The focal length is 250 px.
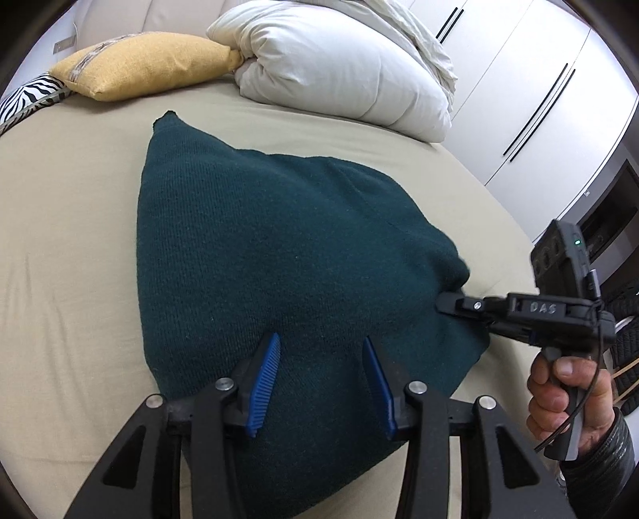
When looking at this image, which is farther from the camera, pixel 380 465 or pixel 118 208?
pixel 118 208

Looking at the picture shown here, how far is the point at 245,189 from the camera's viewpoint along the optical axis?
134 mm

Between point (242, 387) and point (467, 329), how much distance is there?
7.50 inches

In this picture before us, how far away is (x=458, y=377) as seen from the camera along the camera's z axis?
153mm

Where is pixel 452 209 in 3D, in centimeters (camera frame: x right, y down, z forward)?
(22.4, -11.2, 35.7)

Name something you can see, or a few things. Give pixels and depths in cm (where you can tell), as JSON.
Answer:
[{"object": "dark green sweater", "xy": [279, 248], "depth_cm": 13.2}, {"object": "beige sheet", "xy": [72, 239]}, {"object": "yellow cushion", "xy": [147, 64]}]

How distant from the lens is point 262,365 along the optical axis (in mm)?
91

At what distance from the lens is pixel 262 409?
78 millimetres

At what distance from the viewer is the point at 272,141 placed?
0.836 ft

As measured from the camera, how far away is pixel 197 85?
32.0cm

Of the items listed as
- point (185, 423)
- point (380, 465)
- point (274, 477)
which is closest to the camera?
point (185, 423)

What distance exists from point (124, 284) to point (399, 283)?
17.7 centimetres

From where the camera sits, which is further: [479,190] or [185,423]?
[479,190]

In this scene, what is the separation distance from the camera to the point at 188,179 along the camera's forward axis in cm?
12.1

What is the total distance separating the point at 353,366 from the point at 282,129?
0.989 ft

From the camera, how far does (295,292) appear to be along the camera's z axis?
0.129 m

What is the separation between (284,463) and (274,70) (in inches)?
17.23

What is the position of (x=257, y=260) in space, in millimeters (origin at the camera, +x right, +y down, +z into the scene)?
(-32, -8, 124)
